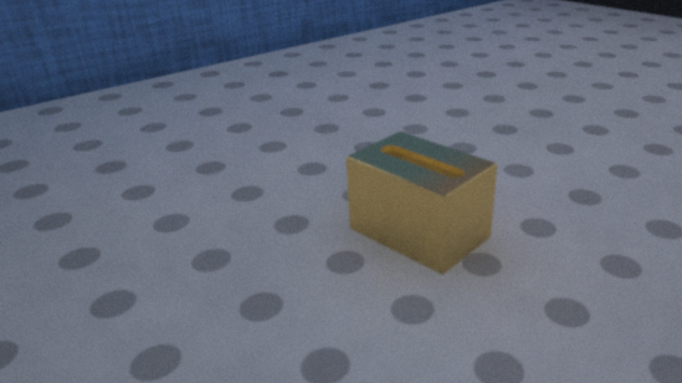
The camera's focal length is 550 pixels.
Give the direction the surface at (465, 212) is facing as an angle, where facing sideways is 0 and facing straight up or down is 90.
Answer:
0 degrees.
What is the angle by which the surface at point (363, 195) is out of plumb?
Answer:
0 degrees.
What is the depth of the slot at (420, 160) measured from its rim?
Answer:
3 mm.
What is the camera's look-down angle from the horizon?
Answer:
29 degrees.
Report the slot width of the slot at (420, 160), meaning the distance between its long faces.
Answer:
10 mm.
